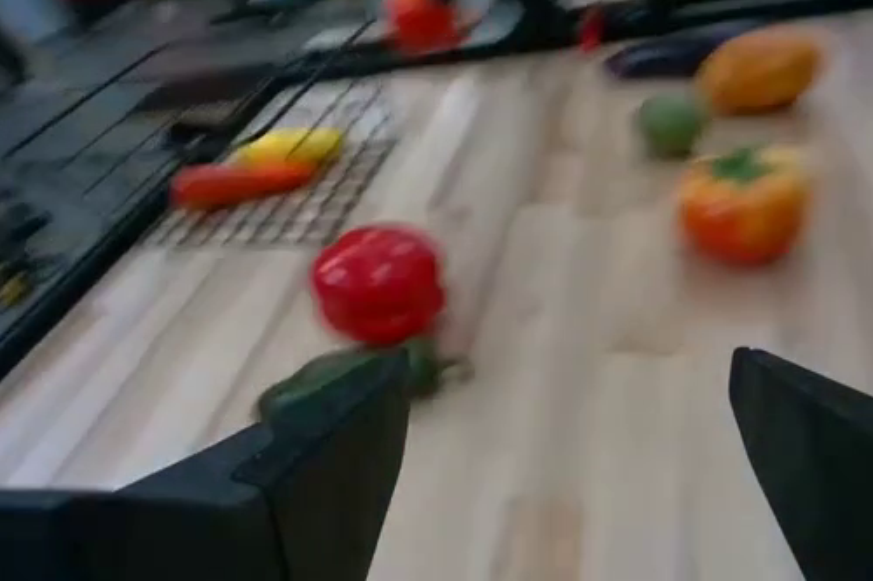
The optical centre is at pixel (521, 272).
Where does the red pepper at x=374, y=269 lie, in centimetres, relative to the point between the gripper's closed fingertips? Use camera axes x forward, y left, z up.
(23.5, 10.0, 2.1)
